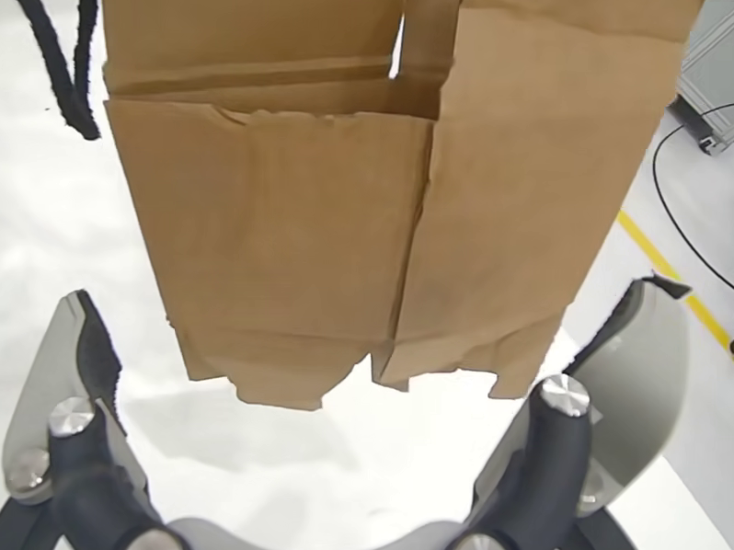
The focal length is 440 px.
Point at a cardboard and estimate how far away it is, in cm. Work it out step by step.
Location: (328, 211)
Edges: (110, 118), (675, 87)
Apparent span = sqrt((675 - 110)**2 + (118 - 87)**2) = 566 px
Actual span ~ 15.3 cm
Distance from the camera = focal length * actual span / apparent span = 440 * 15.3 / 566 = 11.9 cm
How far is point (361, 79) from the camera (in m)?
0.120
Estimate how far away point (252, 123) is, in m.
0.110
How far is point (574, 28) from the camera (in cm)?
10.2
